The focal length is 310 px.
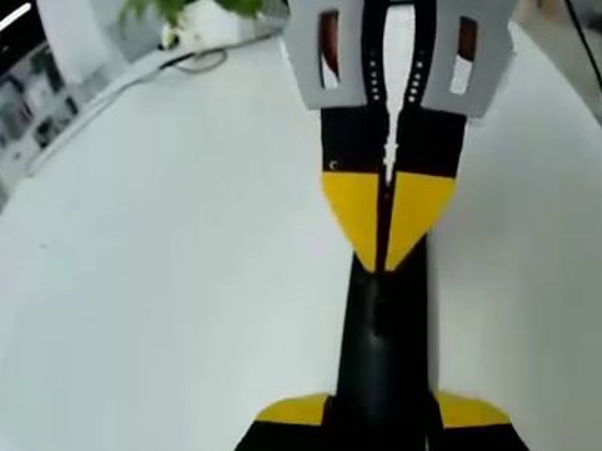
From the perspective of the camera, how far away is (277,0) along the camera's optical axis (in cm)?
50.3

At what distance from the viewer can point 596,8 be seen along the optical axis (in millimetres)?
1557

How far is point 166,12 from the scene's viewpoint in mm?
483

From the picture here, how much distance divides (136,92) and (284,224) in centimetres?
59.0

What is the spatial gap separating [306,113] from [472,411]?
274mm

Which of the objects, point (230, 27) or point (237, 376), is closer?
point (237, 376)

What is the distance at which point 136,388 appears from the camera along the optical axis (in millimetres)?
157

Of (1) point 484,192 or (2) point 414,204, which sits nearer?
(2) point 414,204

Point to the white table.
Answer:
(161, 300)

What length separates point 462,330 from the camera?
12.7cm

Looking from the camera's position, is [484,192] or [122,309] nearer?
[484,192]

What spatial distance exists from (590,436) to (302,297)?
6.46 inches

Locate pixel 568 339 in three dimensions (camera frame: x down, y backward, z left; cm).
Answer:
(5.6, -10.3, -12.5)

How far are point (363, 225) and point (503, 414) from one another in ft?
0.268

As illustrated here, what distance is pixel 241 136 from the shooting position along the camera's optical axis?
0.288 meters

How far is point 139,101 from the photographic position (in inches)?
20.09

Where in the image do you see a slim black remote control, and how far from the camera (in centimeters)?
(379, 354), 12.3 centimeters

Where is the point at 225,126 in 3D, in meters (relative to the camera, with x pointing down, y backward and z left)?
(-0.102, -0.314, 0.083)

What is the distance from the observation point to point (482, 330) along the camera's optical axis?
123 mm
